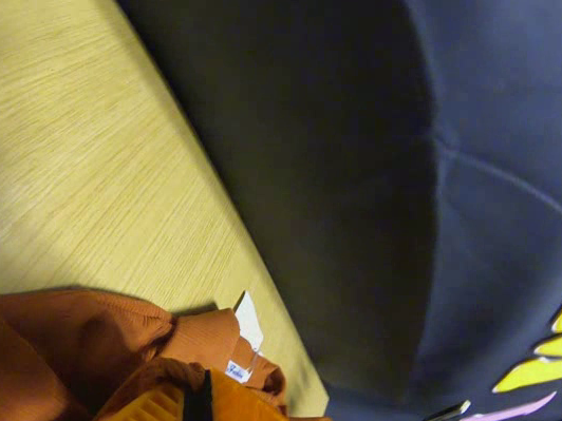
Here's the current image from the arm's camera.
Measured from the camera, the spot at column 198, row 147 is 27 centimeters away.
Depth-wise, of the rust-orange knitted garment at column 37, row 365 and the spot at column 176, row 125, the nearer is the rust-orange knitted garment at column 37, row 365.
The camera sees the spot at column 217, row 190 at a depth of 29 centimeters.
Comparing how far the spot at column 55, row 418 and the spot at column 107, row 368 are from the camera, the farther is the spot at column 107, row 368.
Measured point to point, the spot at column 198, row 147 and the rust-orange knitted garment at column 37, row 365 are 22 centimeters apart.
